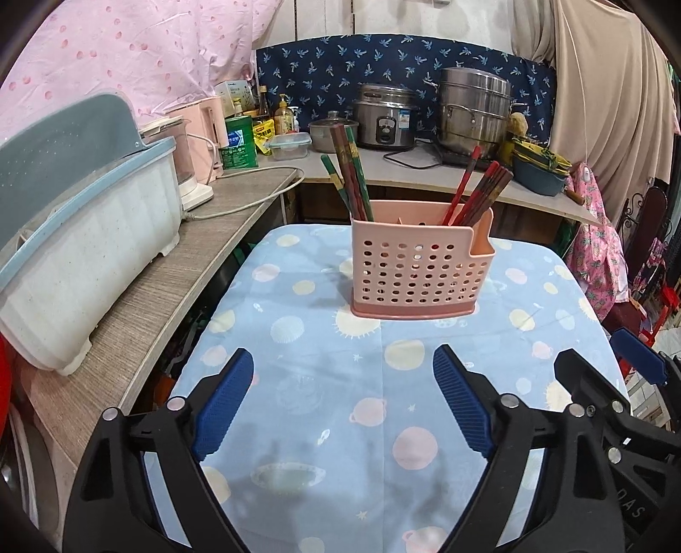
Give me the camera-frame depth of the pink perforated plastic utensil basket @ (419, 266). 11.7 inches.
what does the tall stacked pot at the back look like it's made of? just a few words shiny metal, probably stainless steel
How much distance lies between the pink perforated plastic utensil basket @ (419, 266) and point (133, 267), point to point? 15.6 inches.
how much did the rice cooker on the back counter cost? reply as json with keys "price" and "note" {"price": null, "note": "can't tell the price from the photo"}
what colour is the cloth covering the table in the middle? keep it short light blue with pale spots
